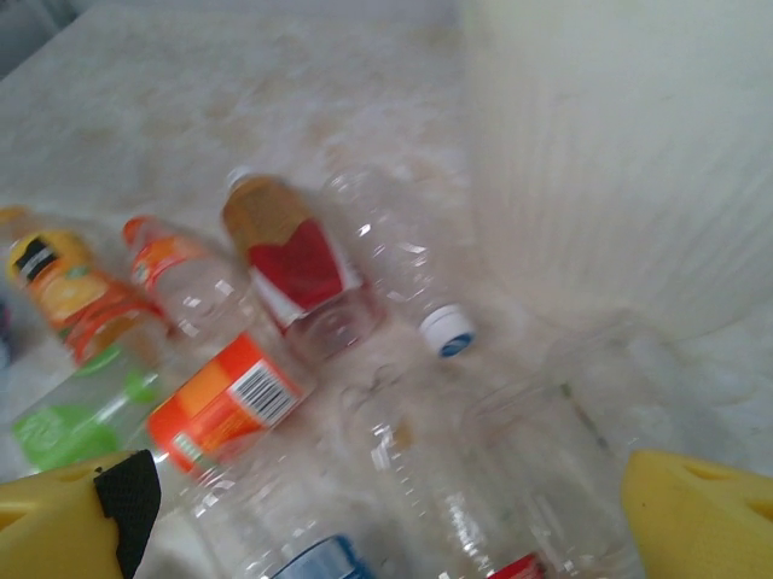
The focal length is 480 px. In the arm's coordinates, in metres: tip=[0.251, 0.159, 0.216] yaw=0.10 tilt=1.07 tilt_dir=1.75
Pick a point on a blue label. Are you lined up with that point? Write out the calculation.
Blue label: at (331, 560)
Where the gripper would land if lowered vertically: (439, 570)
Error right in the image ≈ -0.047 m
Error up in the image ≈ 0.001 m
Image right, in the arm's axes = (cos(yaw), sin(yaw)) = (cos(0.10), sin(0.10)) = (0.995, 0.100)
Image up, in the arm's axes = (-sin(yaw), cos(yaw)) = (-0.100, 0.995)
Move = error right × image right + error up × image up = -0.047 × (0.995, 0.100) + 0.001 × (-0.100, 0.995) = (-0.047, -0.004) m
Goal = tip + move = (0.251, 0.159) + (-0.047, -0.004) = (0.204, 0.155) m
Distance to move = √((-0.047)² + (-0.004)²) = 0.047 m
Lined up (within 0.02 m)? 0.047 ≥ 0.02, so no
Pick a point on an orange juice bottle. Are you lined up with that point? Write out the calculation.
Orange juice bottle: at (87, 306)
Where the gripper would land if lowered vertically: (439, 570)
Error right in the image ≈ -0.221 m
Error up in the image ≈ 0.151 m
Image right, in the arm's axes = (cos(yaw), sin(yaw)) = (cos(0.10), sin(0.10)) = (0.995, 0.100)
Image up, in the arm's axes = (-sin(yaw), cos(yaw)) = (-0.100, 0.995)
Move = error right × image right + error up × image up = -0.221 × (0.995, 0.100) + 0.151 × (-0.100, 0.995) = (-0.235, 0.128) m
Goal = tip + move = (0.251, 0.159) + (-0.235, 0.128) = (0.016, 0.287) m
Distance to move = √((-0.235)² + 0.128²) = 0.268 m
Lined up (within 0.02 m)? 0.268 ≥ 0.02, so no
